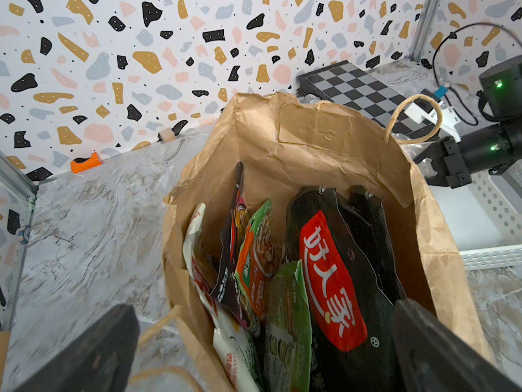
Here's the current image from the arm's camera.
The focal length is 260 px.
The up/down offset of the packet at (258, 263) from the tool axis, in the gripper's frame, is 11.5 centimetres down.
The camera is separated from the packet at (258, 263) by 26.7 centimetres.
